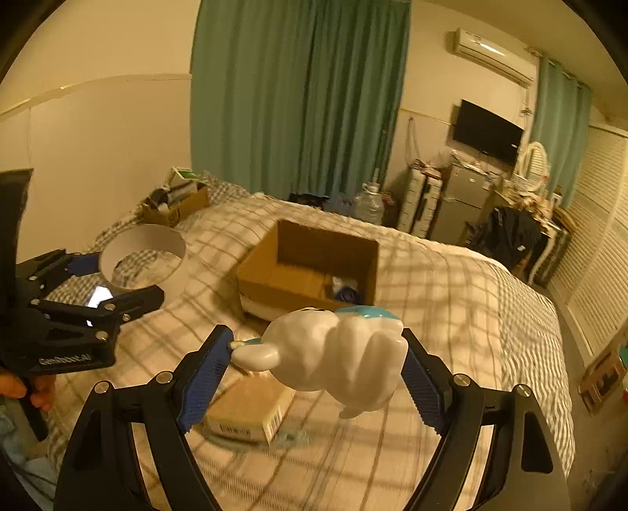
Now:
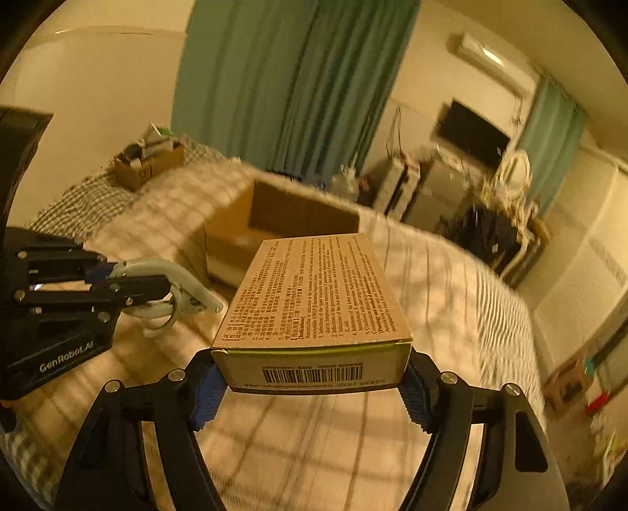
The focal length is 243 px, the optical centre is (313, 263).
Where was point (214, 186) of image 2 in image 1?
[240, 227]
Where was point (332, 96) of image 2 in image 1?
[345, 114]
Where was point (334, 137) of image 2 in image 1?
[353, 155]
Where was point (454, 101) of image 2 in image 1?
[463, 102]
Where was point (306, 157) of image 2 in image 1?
[328, 177]
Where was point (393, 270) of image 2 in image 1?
[415, 293]
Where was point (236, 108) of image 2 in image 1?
[252, 139]
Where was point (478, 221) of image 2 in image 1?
[502, 221]
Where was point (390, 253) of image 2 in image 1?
[412, 275]
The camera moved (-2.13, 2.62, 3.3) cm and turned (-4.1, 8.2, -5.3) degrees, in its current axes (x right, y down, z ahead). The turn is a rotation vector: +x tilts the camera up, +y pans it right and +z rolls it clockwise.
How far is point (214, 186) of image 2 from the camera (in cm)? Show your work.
In image 1: (240, 227)
Lens distortion: too large to triangulate
Estimated depth ≈ 50.1 cm
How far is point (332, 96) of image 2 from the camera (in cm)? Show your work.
In image 1: (345, 114)
Lens distortion: too large to triangulate
Estimated depth ≈ 195.0 cm
